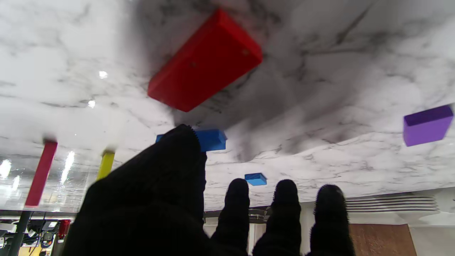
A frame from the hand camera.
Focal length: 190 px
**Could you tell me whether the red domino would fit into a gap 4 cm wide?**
yes

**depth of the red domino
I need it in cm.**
6.2 cm

